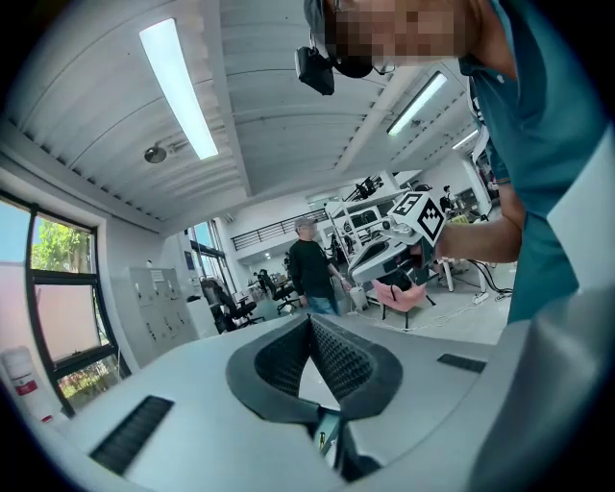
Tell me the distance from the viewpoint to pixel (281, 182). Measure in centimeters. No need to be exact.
333 cm
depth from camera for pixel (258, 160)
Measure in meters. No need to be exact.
2.73 m
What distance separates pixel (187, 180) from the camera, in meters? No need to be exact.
2.30 m
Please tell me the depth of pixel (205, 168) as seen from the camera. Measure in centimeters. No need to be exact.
226 cm
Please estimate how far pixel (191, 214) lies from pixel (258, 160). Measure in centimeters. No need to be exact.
206 cm
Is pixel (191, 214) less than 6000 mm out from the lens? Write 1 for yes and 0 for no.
1
